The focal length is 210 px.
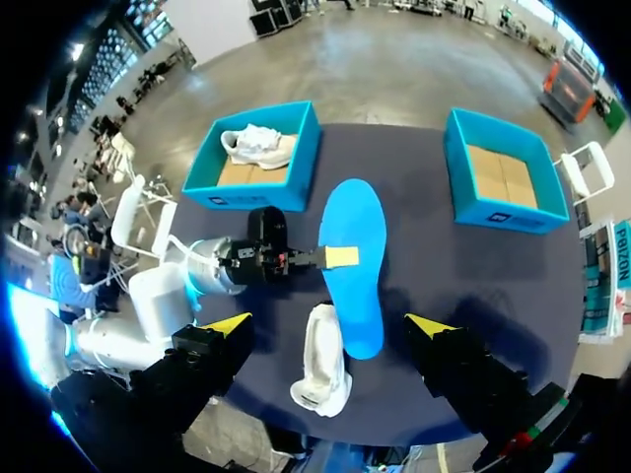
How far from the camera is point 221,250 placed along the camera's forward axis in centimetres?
28.2

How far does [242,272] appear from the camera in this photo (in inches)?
10.54

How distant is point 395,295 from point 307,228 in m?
0.283

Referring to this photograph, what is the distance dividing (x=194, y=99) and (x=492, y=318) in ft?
15.159

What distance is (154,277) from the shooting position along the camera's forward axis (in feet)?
0.736

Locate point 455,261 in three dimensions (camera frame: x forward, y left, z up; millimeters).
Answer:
(450, -317, -48)

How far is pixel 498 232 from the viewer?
440mm

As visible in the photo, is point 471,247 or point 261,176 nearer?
point 471,247

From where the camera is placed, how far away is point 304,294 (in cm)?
50.4

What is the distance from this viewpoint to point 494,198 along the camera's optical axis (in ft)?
1.515

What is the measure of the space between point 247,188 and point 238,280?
0.265 meters

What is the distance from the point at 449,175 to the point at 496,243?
23.8 centimetres

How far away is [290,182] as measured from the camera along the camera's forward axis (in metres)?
0.443

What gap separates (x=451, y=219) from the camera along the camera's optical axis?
0.479m

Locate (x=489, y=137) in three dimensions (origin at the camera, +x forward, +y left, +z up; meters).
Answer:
(0.449, -0.508, 0.333)

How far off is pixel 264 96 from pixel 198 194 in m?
2.239

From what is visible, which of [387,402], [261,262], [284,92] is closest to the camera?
[261,262]

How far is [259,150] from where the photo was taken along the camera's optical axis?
0.553 m

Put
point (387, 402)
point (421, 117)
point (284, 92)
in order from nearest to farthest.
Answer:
point (387, 402), point (421, 117), point (284, 92)

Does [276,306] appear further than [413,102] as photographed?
No

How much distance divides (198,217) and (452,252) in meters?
0.809

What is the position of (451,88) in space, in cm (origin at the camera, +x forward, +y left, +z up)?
(156.1, -138.2, 175.5)
